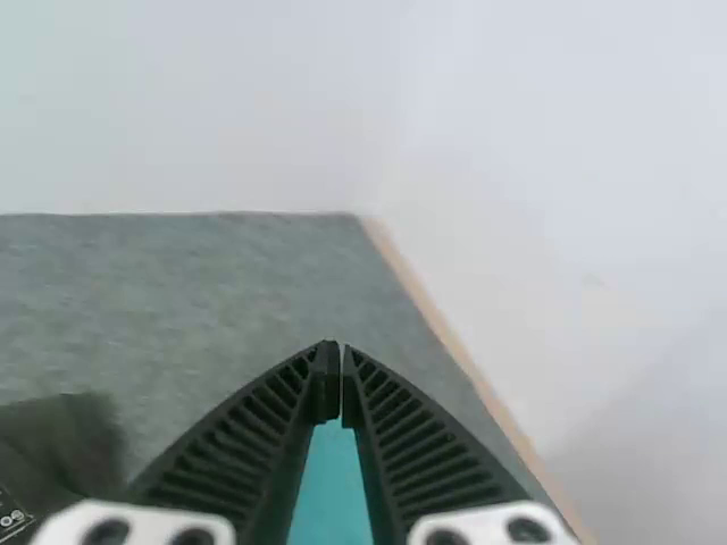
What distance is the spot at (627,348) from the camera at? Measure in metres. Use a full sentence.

The distance from the camera to the spot at (627,348) is 0.50 metres.

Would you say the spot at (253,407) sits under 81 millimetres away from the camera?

no

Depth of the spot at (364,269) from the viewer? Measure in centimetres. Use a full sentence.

The z-distance from the camera to the spot at (364,269) is 67 centimetres.

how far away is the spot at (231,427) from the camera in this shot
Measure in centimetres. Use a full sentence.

The distance between the lens and the spot at (231,427) is 9 centimetres.

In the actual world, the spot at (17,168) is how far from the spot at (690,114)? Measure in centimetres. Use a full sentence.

As the crow flies, the spot at (17,168) to the spot at (690,114) is 59 centimetres.

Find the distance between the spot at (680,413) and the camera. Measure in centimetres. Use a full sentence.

The estimated depth of the spot at (680,413) from the camera is 48 centimetres.

